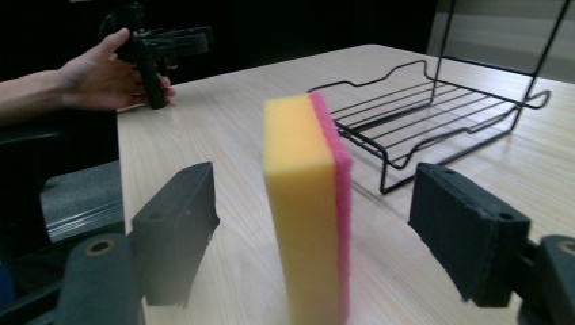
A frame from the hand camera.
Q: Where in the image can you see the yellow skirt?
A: This photo doesn't show any yellow skirt.
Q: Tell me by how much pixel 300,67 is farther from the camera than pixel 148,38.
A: 197mm farther.
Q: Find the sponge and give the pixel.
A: 307,203
